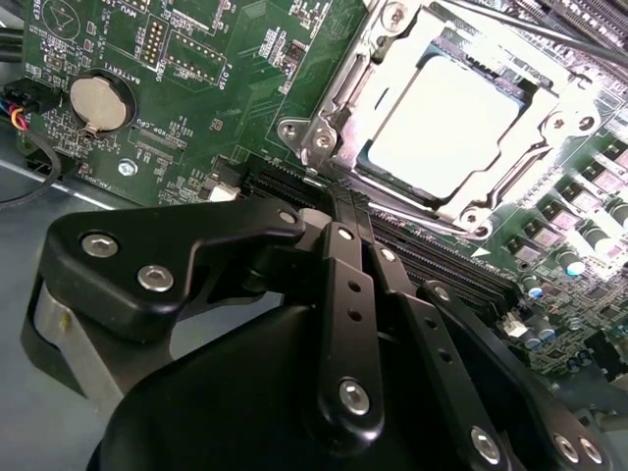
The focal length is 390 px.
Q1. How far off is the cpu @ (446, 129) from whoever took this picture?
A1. 137 mm

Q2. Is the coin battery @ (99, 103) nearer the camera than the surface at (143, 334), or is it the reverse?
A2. the surface at (143, 334)

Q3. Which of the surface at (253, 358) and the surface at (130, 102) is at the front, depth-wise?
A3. the surface at (253, 358)

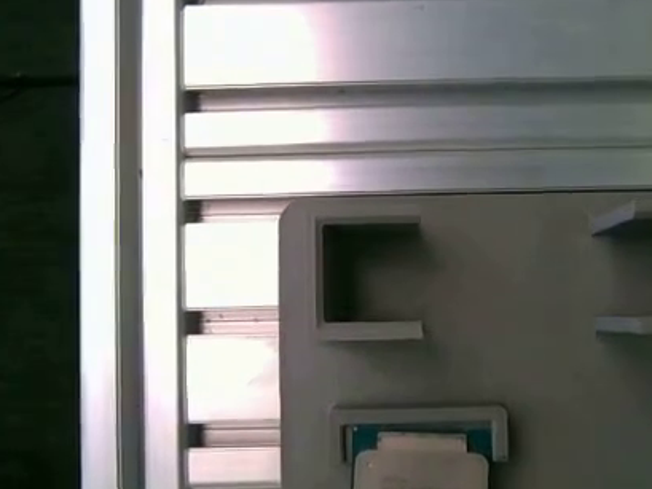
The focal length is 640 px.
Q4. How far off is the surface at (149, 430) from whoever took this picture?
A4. 227 mm

